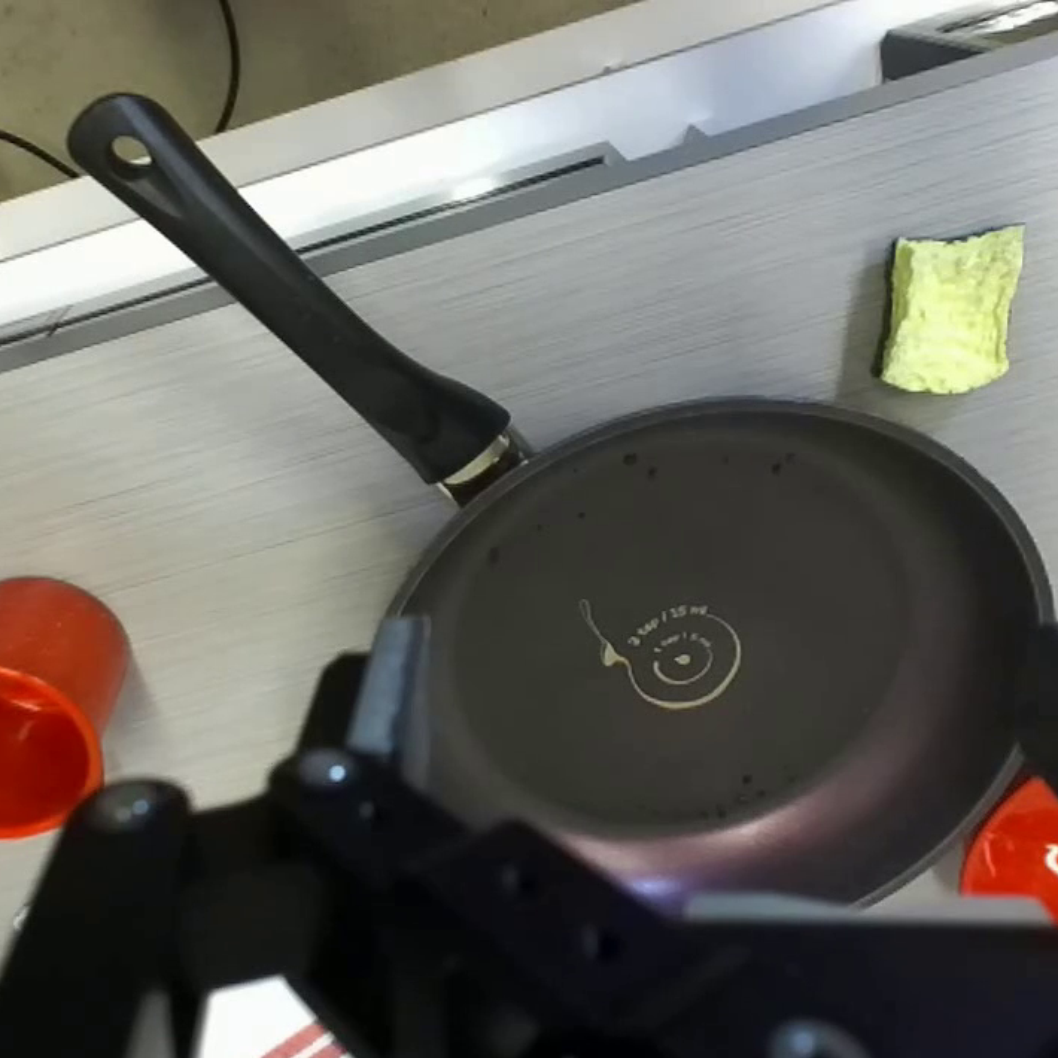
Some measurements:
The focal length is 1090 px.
Q: Does a 1 in opening suffice to grasp the sponge at (x=954, y=277) across its width? (Y/N)
A: N
